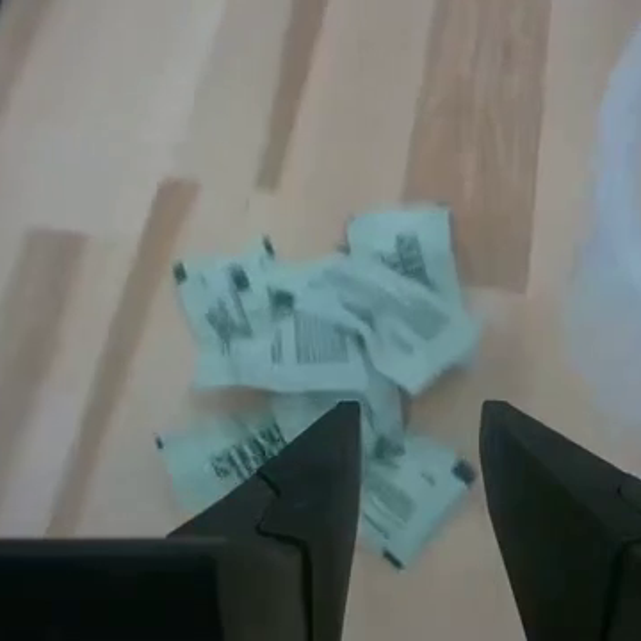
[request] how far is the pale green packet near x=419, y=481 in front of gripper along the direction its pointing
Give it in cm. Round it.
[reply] That'd be 4 cm.
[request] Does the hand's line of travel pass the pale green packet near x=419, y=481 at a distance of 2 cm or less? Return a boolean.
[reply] False
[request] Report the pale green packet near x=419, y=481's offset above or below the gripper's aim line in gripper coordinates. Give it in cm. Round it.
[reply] Move the gripper 5 cm down.
